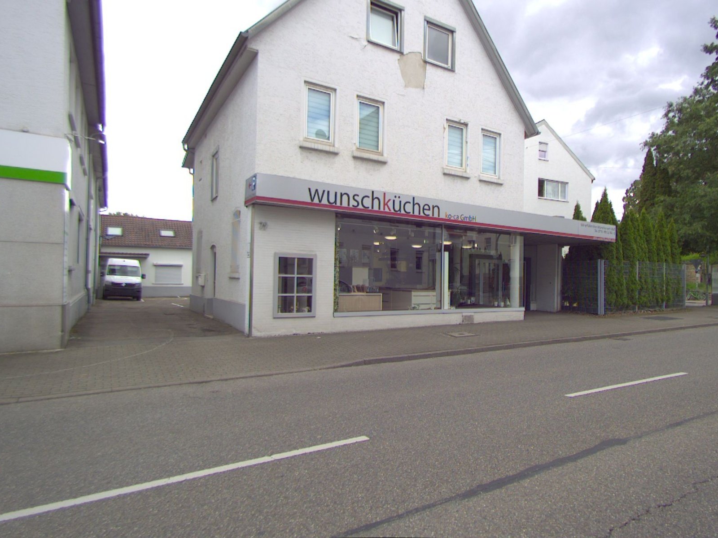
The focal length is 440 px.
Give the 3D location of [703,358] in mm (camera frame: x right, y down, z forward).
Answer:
(6513, 1625, 7927)

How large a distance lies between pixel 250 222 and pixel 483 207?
6.94m

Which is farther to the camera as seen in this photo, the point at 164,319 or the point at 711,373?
the point at 164,319

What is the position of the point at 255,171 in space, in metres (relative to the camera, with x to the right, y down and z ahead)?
(-2.25, -2.05, 9.87)

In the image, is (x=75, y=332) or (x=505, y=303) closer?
(x=75, y=332)

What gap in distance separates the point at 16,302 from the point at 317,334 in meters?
5.63

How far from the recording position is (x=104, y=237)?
3409 centimetres

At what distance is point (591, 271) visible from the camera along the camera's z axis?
1746cm

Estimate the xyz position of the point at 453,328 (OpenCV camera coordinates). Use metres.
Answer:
(2.52, 1.53, 11.61)

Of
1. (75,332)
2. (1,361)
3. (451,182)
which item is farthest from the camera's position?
(451,182)

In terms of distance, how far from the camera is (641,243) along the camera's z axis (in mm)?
18569

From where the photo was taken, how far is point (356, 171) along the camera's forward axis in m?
11.8

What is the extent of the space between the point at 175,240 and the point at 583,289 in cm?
3046

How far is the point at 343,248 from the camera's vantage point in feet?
56.1

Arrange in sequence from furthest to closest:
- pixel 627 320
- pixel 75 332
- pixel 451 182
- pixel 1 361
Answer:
1. pixel 627 320
2. pixel 451 182
3. pixel 75 332
4. pixel 1 361

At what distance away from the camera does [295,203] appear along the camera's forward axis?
10.7 metres

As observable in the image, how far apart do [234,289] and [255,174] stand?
10.5 ft

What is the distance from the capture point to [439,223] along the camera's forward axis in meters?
13.1

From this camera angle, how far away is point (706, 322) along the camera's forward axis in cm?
1454

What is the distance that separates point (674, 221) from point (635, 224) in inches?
276

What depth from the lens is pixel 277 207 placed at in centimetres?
1064

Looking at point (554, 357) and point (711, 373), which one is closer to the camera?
point (711, 373)

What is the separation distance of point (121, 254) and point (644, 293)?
1348 inches
